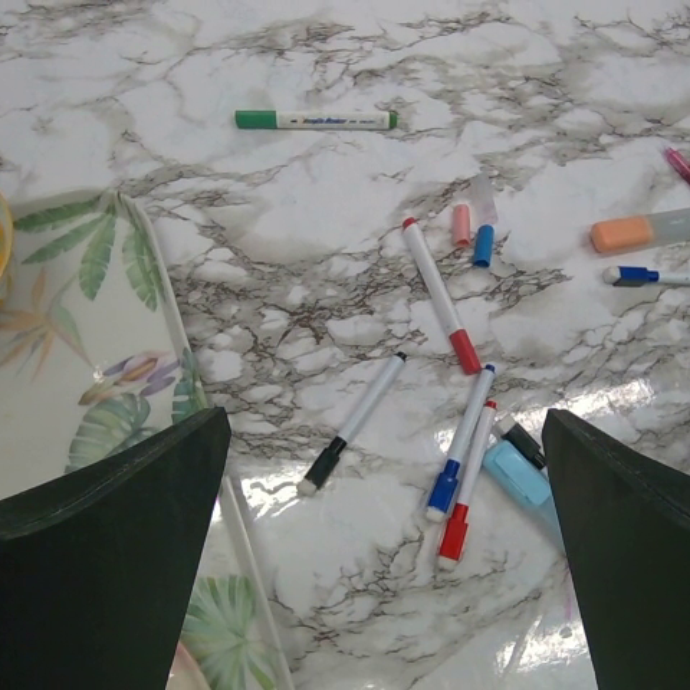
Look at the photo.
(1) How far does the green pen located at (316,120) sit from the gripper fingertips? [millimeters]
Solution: Close to 347 millimeters.
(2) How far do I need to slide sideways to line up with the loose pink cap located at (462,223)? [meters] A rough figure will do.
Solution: 0.05 meters to the right or so.
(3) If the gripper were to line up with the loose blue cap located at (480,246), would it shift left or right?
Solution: Right, judging by the image.
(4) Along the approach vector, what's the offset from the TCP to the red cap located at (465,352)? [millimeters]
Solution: Approximately 166 millimeters.
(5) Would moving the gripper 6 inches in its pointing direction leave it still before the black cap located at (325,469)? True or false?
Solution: False.
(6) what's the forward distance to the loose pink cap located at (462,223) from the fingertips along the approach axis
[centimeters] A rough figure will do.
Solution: Around 26 centimeters forward.
